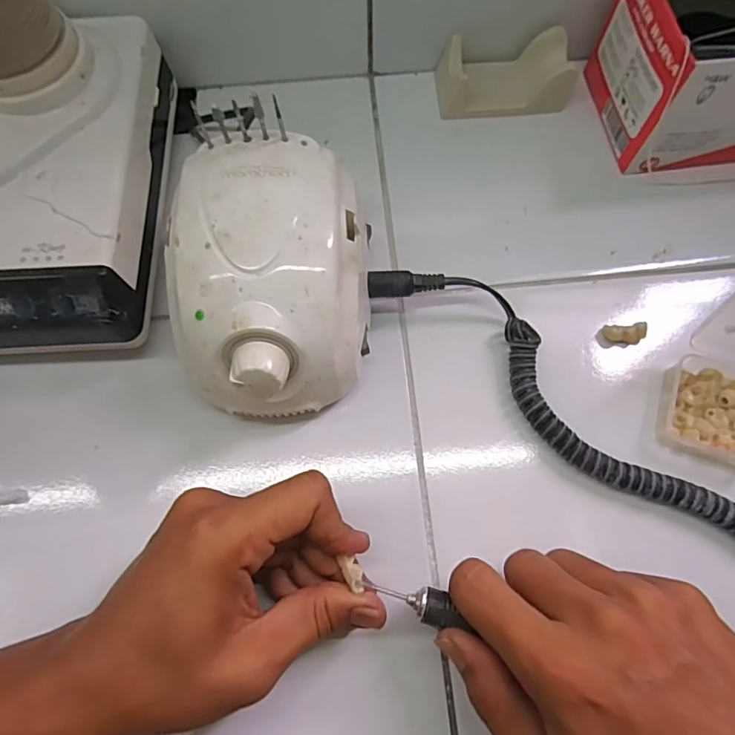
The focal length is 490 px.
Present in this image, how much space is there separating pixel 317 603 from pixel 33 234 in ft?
0.772

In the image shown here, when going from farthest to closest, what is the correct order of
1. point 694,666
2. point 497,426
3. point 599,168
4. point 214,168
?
point 599,168 → point 497,426 → point 214,168 → point 694,666

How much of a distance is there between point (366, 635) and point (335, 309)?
0.555 feet

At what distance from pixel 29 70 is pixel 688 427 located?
0.403 meters

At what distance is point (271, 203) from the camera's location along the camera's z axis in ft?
0.802

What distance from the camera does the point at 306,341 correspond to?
0.245 metres

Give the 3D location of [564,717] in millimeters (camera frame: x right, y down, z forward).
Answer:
(72, 129, 181)

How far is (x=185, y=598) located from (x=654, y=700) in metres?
0.176

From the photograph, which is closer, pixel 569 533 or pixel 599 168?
pixel 569 533

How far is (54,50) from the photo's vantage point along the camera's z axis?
0.852 ft

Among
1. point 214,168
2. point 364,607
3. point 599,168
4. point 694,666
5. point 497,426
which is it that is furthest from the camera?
point 599,168

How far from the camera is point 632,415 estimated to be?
0.950 ft

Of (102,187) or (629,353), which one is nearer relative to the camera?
(102,187)

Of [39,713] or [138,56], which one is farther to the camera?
[138,56]

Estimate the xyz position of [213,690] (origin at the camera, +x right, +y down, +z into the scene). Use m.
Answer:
(-0.061, 0.127, 0.195)

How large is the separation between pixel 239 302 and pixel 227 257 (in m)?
0.024

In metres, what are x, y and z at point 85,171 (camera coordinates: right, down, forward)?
(-0.156, -0.108, 0.273)

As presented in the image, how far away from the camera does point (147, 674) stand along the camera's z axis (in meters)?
0.190

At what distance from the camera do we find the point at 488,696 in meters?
0.205

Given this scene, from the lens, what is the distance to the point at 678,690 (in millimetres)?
178

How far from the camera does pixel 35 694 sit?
0.638 feet

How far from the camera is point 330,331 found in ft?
0.817

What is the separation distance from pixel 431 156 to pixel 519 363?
0.169m
